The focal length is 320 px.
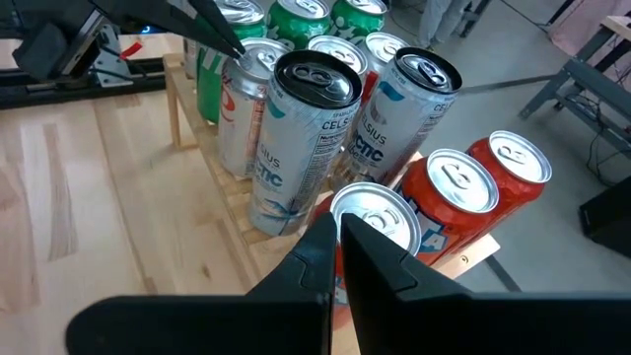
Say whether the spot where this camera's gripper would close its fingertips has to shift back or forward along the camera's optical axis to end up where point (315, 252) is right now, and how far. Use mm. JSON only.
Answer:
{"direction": "back", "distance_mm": 34}

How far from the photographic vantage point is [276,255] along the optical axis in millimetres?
280

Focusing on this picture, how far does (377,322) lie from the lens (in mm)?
67

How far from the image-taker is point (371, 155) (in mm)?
272

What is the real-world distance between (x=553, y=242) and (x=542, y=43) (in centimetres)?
296.1

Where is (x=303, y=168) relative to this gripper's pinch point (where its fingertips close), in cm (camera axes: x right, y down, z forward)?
(-1.7, -2.3, 10.2)

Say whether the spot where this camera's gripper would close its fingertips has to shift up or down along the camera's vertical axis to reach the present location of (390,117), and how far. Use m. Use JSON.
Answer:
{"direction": "up", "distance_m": 0.061}

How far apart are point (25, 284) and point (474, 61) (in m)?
3.32

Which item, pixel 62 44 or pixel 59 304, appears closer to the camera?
pixel 62 44

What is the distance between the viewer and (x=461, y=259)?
330 millimetres

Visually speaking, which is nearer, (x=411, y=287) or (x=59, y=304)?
(x=411, y=287)

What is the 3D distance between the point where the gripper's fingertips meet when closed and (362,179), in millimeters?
189

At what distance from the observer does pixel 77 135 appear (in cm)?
49.0

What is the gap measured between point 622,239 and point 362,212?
2370 millimetres

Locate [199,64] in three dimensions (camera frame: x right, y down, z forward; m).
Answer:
(-0.108, -0.104, 0.303)

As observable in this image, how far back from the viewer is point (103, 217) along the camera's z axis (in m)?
0.42

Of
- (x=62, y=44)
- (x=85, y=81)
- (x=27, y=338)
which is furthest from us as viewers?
(x=85, y=81)

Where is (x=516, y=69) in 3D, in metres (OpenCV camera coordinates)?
(1.941, -1.005, 3.032)

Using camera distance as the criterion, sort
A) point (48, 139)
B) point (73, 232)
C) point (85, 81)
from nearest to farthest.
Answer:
point (73, 232) → point (48, 139) → point (85, 81)

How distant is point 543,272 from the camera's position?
161.9 centimetres

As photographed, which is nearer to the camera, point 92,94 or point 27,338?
point 27,338

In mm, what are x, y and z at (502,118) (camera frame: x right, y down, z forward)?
(1440, -425, 2420)

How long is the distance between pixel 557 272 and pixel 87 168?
6.734 ft

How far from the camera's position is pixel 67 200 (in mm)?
425

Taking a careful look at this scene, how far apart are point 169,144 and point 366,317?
520 millimetres

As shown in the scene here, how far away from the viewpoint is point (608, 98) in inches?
81.35
